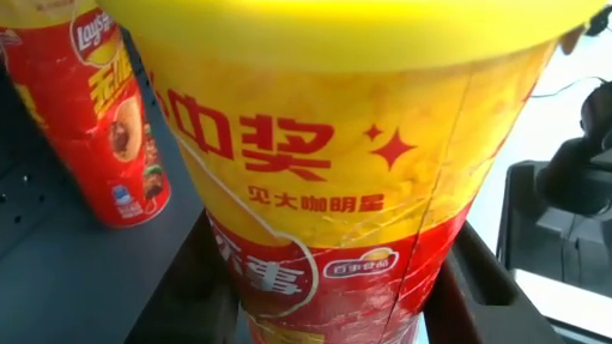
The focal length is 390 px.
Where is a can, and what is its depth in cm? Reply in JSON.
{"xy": [108, 104], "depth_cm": 24.5}
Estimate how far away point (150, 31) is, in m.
0.043
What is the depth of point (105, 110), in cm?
24.5
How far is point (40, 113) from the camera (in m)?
0.231
